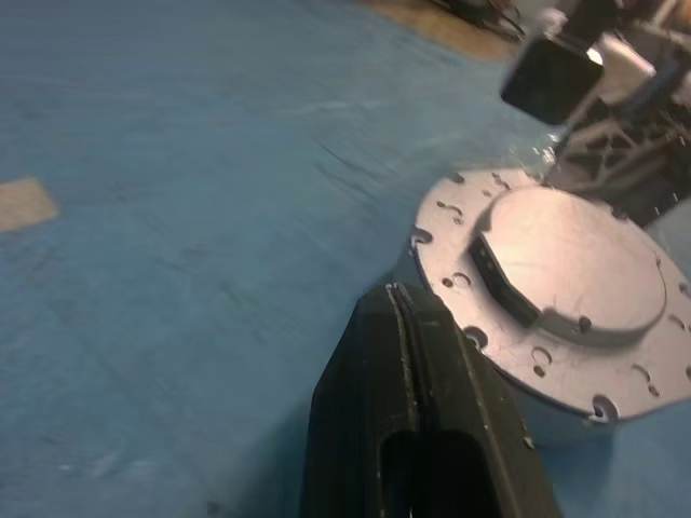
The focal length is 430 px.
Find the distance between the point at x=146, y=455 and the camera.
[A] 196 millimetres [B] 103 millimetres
B
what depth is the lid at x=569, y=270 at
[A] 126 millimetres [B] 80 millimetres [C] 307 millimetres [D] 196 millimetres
A
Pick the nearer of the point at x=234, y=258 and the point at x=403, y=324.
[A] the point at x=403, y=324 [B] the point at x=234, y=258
A
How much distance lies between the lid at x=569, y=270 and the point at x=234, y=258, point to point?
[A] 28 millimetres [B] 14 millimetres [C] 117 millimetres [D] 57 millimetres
C
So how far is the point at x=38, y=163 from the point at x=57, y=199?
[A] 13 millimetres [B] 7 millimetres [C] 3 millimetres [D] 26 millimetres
D
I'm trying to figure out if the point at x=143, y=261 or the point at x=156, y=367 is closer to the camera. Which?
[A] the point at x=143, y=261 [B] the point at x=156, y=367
B
